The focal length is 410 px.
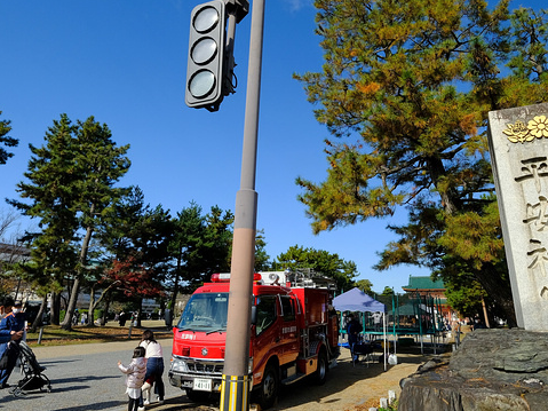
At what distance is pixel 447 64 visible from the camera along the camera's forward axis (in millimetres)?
12542

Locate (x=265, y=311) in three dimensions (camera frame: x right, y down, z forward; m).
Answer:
(-0.16, 2.36, 9.47)

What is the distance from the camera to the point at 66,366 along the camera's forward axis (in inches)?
596

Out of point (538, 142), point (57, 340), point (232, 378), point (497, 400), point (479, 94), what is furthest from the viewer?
point (57, 340)

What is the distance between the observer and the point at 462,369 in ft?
21.6

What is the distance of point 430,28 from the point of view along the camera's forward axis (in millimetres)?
13940

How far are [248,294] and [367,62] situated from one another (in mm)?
13616

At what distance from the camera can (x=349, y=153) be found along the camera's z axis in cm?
1353

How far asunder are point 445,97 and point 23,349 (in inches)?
526

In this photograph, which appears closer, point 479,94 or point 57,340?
point 479,94

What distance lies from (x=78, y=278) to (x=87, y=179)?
281 inches

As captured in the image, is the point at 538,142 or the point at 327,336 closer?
the point at 538,142

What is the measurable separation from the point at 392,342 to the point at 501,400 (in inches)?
862

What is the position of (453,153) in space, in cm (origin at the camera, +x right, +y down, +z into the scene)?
(619, -180, 1386)

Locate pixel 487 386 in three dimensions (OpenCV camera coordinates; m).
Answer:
(2.87, 2.40, 5.58)

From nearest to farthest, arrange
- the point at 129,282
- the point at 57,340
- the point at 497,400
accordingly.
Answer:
the point at 497,400 → the point at 57,340 → the point at 129,282

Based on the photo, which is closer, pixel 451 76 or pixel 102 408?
pixel 102 408

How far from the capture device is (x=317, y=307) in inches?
512

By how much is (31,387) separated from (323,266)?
41.3 meters

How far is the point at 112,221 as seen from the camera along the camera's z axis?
31924 millimetres

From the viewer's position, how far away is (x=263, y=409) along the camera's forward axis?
364 inches

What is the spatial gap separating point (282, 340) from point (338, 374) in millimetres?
5746

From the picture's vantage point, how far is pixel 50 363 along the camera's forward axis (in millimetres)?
15935
